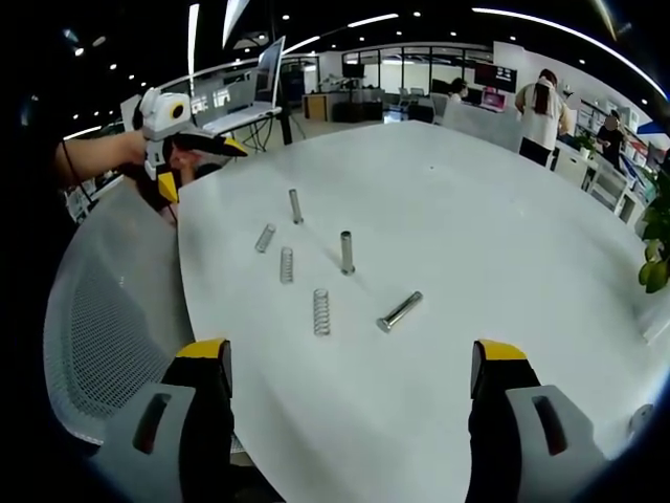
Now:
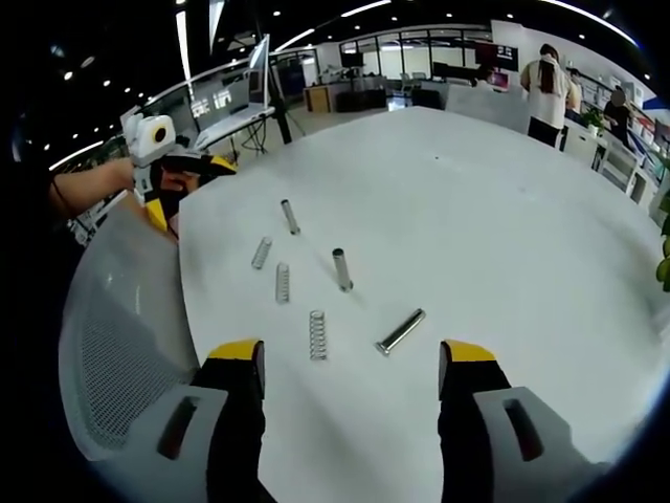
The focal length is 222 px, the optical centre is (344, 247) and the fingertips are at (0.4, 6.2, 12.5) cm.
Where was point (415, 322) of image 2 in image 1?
[413, 302]
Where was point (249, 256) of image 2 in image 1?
[253, 240]
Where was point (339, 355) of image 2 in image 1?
[342, 331]
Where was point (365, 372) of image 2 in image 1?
[367, 346]
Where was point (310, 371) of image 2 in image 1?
[314, 345]
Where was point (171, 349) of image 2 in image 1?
[163, 329]
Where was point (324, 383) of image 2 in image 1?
[327, 356]
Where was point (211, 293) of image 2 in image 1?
[213, 274]
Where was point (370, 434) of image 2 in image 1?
[372, 406]
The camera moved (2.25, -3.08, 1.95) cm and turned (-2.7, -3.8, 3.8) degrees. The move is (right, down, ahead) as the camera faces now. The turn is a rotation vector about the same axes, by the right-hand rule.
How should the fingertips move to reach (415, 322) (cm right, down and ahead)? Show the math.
In image 1: (413, 302)
Lens distortion: too large to triangulate
Depth by eye ≈ 20.7 cm
Right of the camera ≈ 7.1 cm
Down from the camera ≈ 7.5 cm
From the fingertips = (right, down, depth) − fingertips = (7.1, 7.5, 20.7) − (0.4, 6.2, 12.5) = (6.7, 1.3, 8.2) cm
Between the fingers? no
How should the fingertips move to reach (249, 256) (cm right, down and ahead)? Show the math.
In image 1: (253, 240)
Lens distortion: small
Without the rotation = (253, 240) rotated by (2.7, 3.8, -3.8) degrees = (269, 235)
Disparity in y = 235 − 256 = -21 px
Pixels from centre = 235 − 247 = -12 px
Depth = (focal length × move down − pixels from centre × move ahead) ÷ disparity = (222 × (-3.08) − (-12) × 1.95) ÷ (-21) = (-683.76 − (-23.4)) ÷ (-21) = -660.36 ÷ (-21) = 31.4 cm
Right of the camera ≈ -14.3 cm
Down from the camera ≈ 1.3 cm
From the fingertips = (right, down, depth) − fingertips = (-14.3, 1.3, 31.4) − (0.4, 6.2, 12.5) = (-14.7, -4.9, 18.9) cm
Between the fingers? no
